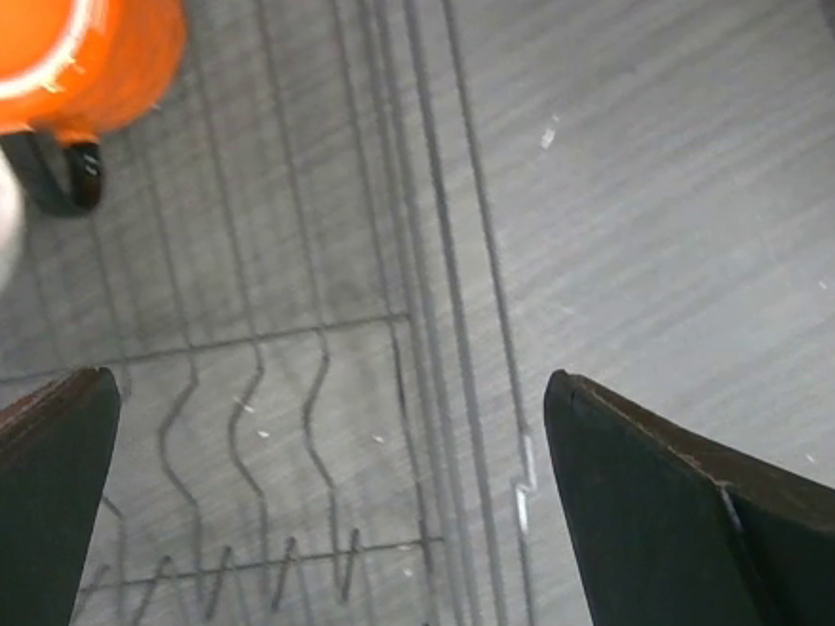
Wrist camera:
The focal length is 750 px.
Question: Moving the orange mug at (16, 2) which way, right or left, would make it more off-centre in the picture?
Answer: Left

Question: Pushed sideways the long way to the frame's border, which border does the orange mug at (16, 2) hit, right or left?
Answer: Right

